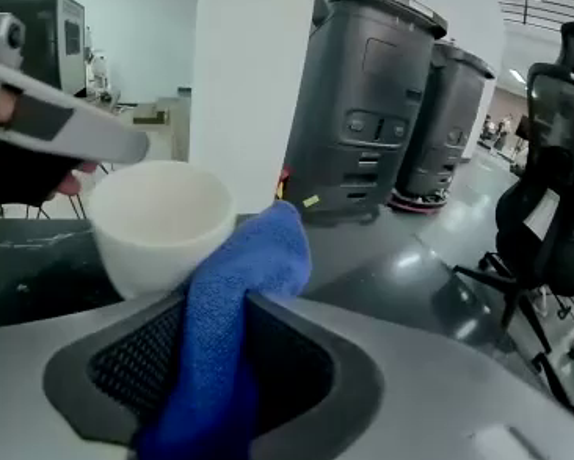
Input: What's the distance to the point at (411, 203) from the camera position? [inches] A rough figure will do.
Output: About 60 inches
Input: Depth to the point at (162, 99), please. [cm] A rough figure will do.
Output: About 300 centimetres
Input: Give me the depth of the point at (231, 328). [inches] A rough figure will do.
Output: About 4 inches
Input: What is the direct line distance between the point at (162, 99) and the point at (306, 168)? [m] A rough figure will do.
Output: About 3.41 metres
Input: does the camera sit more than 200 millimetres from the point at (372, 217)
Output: Yes
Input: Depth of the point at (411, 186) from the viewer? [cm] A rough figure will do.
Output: About 146 centimetres
